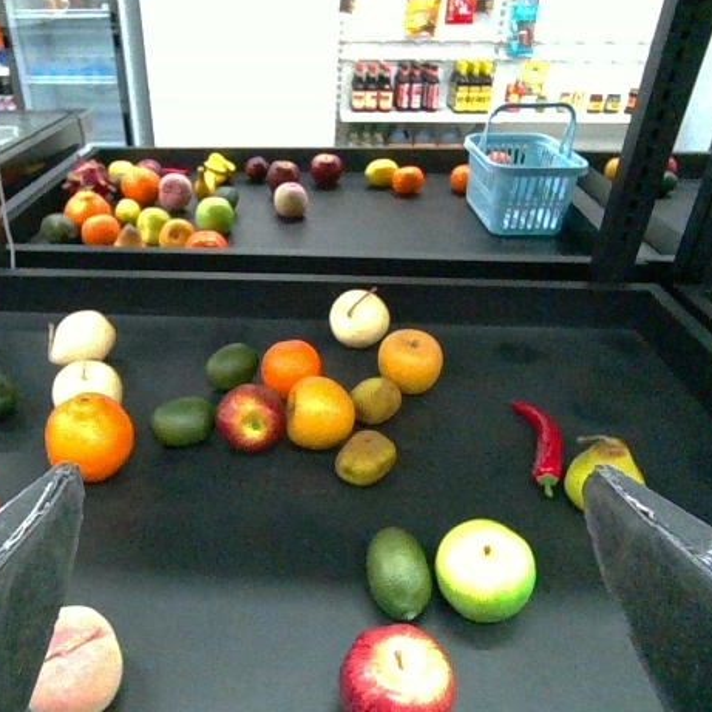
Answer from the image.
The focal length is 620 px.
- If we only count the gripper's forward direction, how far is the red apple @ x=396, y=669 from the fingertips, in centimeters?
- 18.1 centimeters
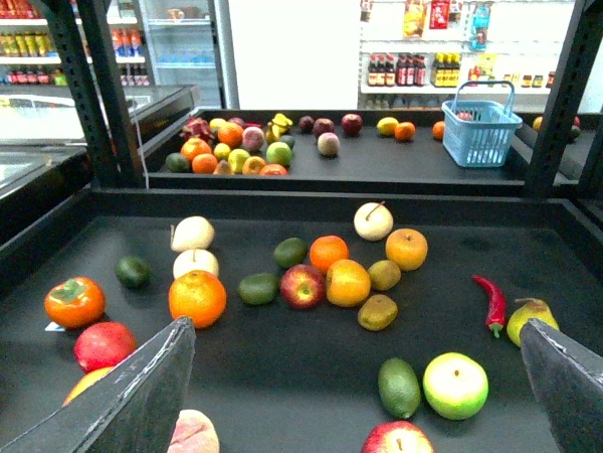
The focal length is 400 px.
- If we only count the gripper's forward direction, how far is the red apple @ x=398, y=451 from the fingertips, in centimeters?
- 18.0 centimeters
